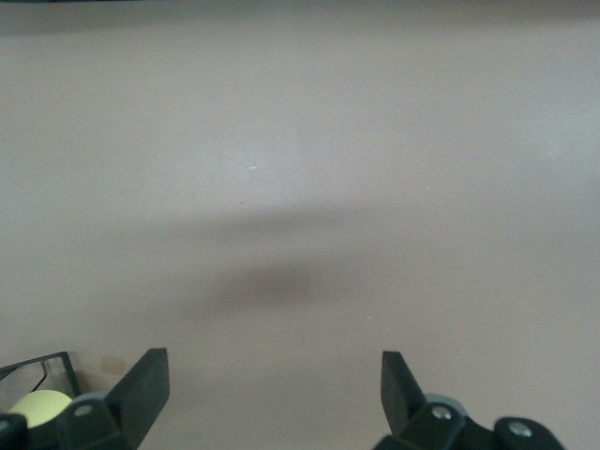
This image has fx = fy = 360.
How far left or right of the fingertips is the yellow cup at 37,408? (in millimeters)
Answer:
left 280
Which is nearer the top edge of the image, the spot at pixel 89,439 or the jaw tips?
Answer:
the jaw tips
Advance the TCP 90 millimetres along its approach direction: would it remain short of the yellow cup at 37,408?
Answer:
yes
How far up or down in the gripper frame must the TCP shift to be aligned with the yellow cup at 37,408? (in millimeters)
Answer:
down 168
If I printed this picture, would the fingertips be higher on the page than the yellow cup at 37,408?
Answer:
yes
